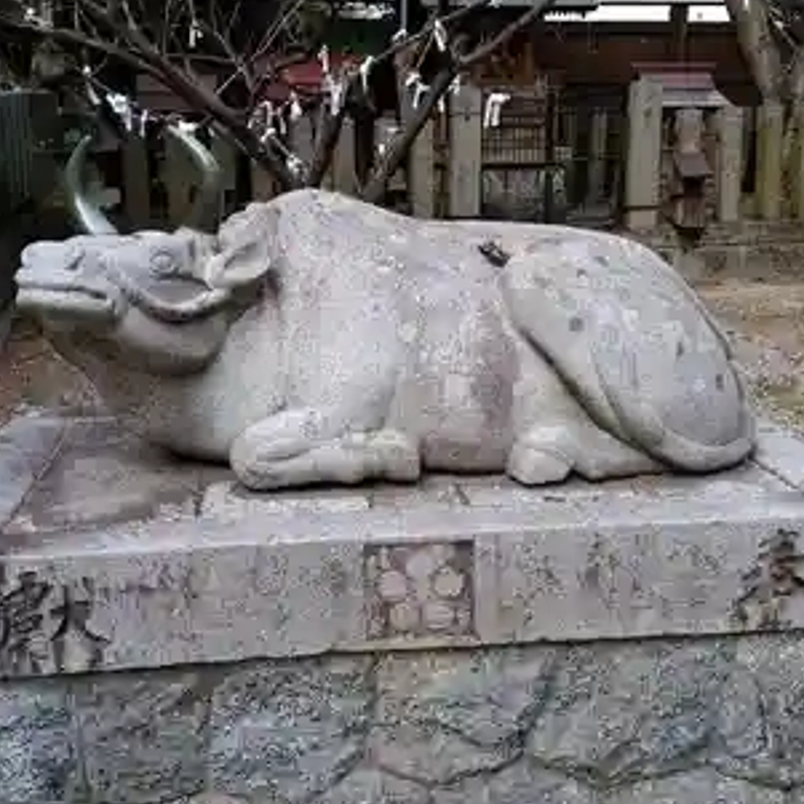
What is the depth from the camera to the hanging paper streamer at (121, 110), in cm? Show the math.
Opposite edges: (109, 91), (131, 130)
Actual size across the view ~ 17.8 cm
Size in pixels = sqrt((131 - 109)**2 + (130 - 91)**2) = 45 px
Focal length ~ 1290 px
Depth = focal length * actual size / size in pixels = 1290 * 17.8 / 45 = 510.3 cm
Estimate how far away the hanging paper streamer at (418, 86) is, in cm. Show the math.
Opposite edges: (416, 69), (418, 108)
Actual size across the view ~ 16.8 cm
Size in pixels = sqrt((418 - 416)**2 + (108 - 69)**2) = 39 px
Depth = focal length * actual size / size in pixels = 1290 * 16.8 / 39 = 555.7 cm
